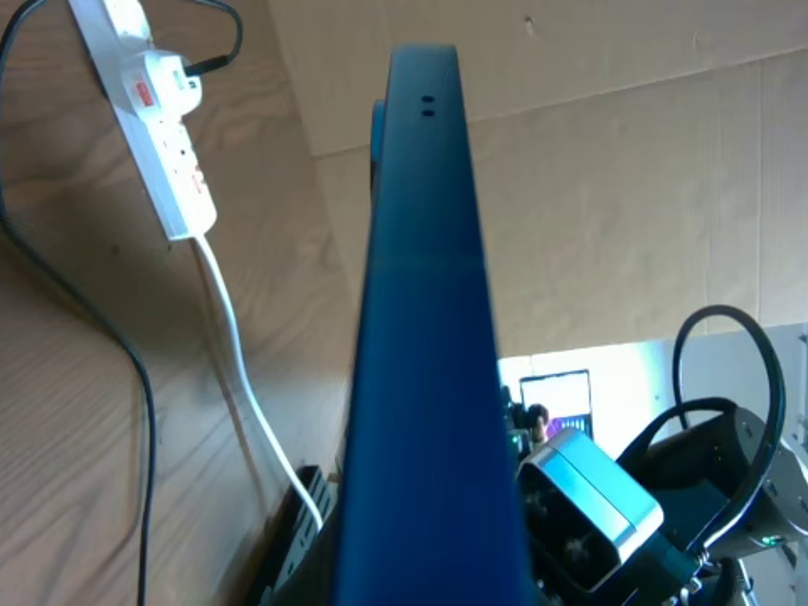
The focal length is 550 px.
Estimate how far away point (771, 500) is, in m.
0.218
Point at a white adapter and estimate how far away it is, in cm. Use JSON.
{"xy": [154, 93], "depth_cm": 41.4}
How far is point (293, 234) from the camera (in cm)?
75.2
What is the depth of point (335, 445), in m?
0.798
